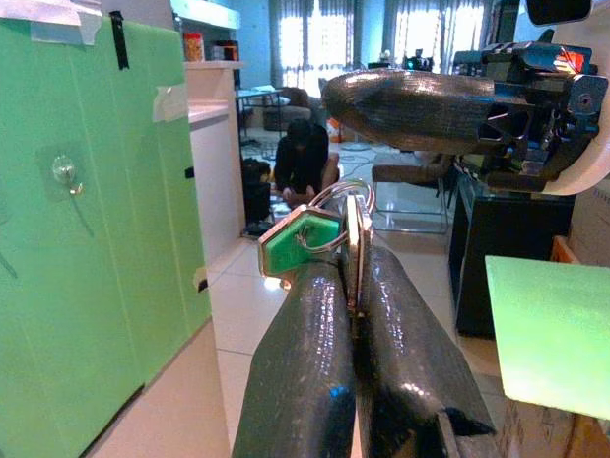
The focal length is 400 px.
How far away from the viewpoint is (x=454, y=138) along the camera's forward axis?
151 millimetres

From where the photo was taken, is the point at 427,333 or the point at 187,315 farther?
the point at 187,315

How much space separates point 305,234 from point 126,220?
1.340 feet

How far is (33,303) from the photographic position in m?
0.341

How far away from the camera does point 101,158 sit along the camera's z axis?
0.406 metres

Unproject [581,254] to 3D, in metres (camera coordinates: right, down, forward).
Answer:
(0.720, 0.066, 1.027)

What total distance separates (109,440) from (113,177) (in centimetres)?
29.7

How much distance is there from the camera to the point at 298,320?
0.222 ft

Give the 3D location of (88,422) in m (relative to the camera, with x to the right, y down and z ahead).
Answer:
(-0.225, 0.200, 0.417)

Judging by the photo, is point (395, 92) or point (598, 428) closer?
point (395, 92)

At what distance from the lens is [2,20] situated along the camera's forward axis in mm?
304

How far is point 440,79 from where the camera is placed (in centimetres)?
14.4

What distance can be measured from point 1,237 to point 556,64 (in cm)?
37.0

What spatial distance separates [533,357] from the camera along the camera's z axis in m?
0.557

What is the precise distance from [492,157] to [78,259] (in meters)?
0.374

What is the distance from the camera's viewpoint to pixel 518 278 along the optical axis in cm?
77.8

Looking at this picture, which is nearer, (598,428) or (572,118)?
(572,118)

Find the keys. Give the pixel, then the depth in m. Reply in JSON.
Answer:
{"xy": [320, 232], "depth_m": 0.093}
